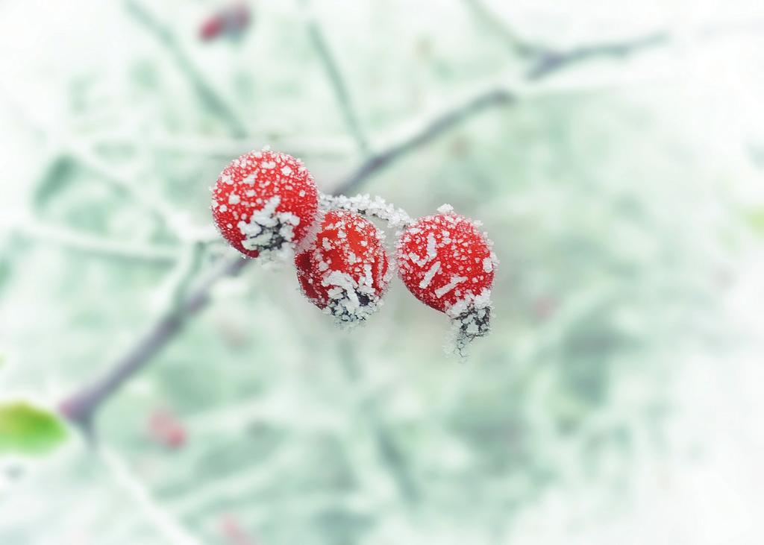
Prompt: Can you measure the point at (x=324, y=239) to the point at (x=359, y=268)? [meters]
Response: 0.006 meters

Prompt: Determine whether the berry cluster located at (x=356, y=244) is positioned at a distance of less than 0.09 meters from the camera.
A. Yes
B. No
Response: B.

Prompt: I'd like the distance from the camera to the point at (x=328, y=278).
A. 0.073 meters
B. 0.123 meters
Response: B.

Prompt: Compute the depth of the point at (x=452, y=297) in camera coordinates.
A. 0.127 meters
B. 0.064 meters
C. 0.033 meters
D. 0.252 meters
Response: A.

